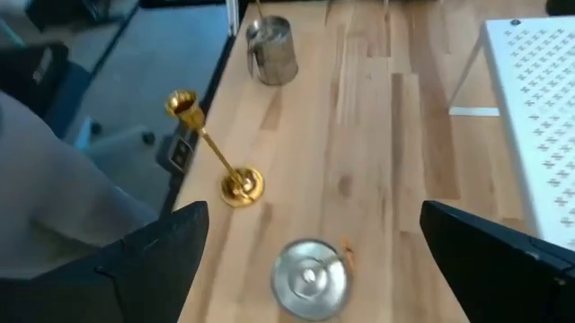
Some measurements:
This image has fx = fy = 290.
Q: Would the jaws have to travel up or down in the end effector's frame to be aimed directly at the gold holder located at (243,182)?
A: down
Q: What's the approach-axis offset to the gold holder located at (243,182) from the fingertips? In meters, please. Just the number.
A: 0.300
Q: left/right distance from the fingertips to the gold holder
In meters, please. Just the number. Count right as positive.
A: -0.086
